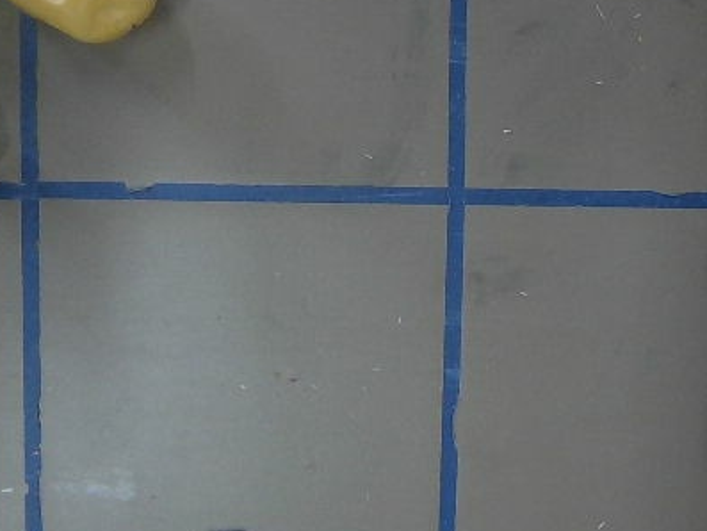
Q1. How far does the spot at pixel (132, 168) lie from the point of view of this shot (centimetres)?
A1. 48.4 cm.

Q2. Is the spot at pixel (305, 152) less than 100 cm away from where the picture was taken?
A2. Yep.

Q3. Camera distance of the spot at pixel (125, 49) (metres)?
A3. 0.478 m.

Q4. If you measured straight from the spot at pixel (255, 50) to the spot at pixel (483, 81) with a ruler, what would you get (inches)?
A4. 5.1 in.

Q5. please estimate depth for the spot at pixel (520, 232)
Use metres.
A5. 0.470 m.

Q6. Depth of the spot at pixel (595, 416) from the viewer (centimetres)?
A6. 47.8 cm.

